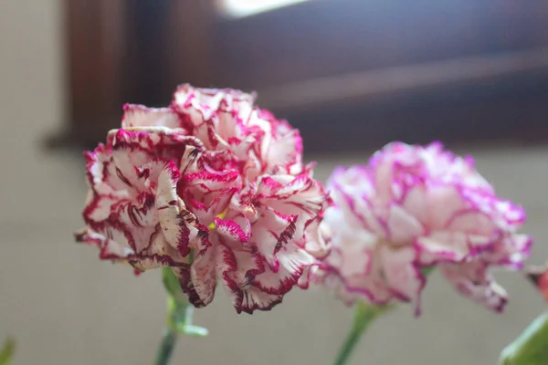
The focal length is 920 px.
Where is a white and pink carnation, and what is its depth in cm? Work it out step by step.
Location: (208, 198)
Opposite edges: (89, 152), (325, 247)
Size in pixels = sqrt((325 - 89)^2 + (247 - 152)^2) = 254 px
Physical size: about 6.5 cm
Depth = focal length * physical size / size in pixels = 920 * 6.5 / 254 = 23.5 cm
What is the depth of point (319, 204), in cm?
24.1
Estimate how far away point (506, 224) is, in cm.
28.9
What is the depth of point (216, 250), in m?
0.23
